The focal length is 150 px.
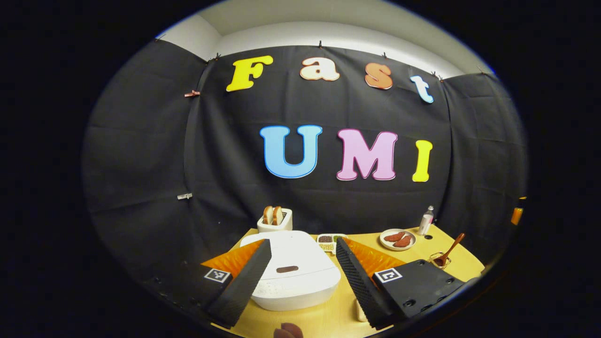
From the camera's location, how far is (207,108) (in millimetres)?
724

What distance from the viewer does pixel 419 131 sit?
67.4cm

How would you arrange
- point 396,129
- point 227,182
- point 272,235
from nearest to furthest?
point 272,235 → point 396,129 → point 227,182

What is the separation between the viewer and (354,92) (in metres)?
0.68

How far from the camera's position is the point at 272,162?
777mm

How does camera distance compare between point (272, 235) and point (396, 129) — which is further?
point (396, 129)

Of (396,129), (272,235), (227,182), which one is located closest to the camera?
(272,235)

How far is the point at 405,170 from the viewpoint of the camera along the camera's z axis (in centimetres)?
71.0

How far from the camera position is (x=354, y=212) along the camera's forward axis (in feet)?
2.50

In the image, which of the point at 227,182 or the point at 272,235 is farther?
the point at 227,182

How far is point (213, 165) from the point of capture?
0.79 metres

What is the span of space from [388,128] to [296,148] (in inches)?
20.50

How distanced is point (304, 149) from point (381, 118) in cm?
46.8

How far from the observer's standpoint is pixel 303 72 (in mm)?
683

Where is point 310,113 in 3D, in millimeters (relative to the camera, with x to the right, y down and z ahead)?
(45, -357, 732)

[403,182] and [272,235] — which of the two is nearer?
[272,235]

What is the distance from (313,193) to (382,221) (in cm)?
45.7

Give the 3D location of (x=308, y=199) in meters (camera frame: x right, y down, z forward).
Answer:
(0.036, 0.158, 0.787)

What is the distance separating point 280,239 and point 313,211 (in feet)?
1.20

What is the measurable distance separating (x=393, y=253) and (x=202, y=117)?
1.34m

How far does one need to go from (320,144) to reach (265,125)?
1.034 feet

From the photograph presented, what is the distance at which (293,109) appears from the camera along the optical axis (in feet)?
2.40

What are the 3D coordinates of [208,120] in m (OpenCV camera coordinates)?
(-0.572, -0.365, 0.735)
